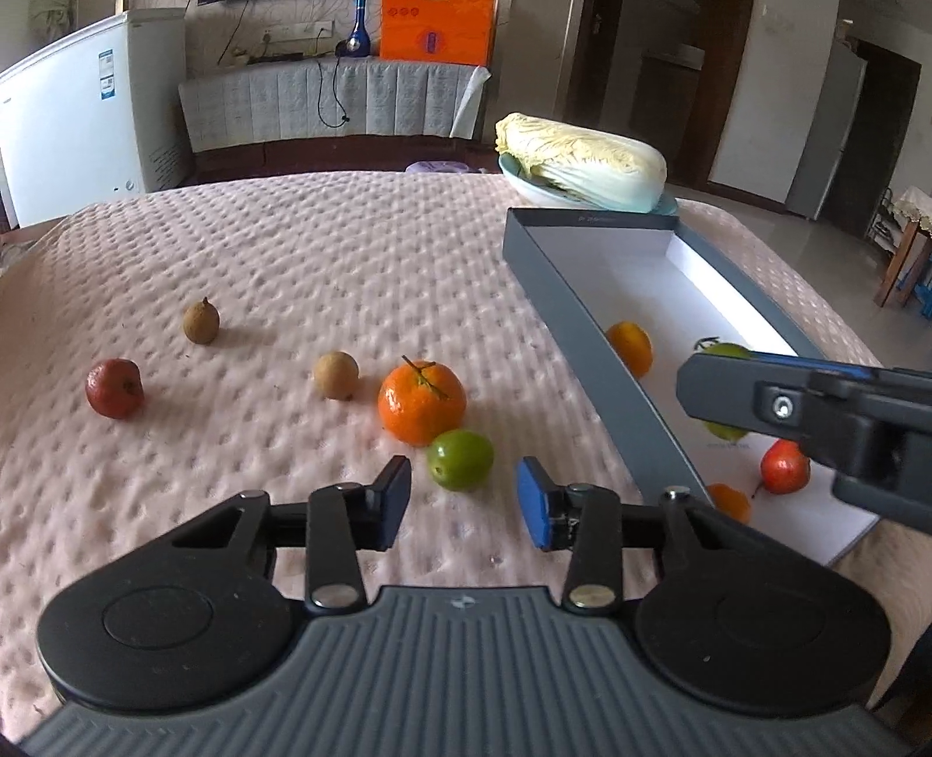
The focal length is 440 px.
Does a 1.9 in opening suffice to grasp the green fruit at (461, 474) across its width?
Yes.
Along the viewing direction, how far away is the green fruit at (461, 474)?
6.9 in.
